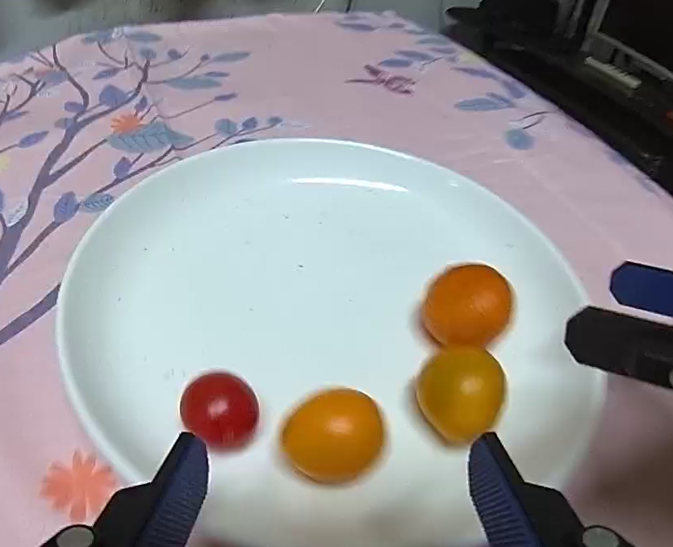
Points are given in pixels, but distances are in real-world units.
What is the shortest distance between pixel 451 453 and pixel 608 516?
8.5cm

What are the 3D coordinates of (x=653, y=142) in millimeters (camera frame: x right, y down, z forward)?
(656, -289, 860)

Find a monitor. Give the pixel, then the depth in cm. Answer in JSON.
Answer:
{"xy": [666, 29], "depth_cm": 104.1}

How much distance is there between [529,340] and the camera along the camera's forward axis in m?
0.244

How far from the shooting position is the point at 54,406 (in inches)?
7.43

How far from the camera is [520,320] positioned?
10.04 inches

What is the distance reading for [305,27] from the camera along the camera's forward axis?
569mm

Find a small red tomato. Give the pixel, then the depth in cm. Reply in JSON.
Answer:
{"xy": [219, 409], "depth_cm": 17.0}

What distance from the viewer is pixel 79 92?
391mm

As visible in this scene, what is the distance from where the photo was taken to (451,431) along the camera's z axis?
184 millimetres

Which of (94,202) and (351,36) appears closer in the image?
(94,202)

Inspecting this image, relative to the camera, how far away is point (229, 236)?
0.274 meters

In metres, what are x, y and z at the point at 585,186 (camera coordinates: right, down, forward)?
(0.205, -0.075, 0.370)

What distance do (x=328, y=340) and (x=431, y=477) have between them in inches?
3.18

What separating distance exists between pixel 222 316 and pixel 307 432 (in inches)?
3.64

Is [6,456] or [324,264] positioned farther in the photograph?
[324,264]

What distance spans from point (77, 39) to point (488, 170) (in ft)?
1.501

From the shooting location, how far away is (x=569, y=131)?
1.436 feet

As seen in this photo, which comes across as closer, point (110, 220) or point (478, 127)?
point (110, 220)

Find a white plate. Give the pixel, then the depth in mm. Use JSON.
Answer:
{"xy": [262, 239], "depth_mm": 277}
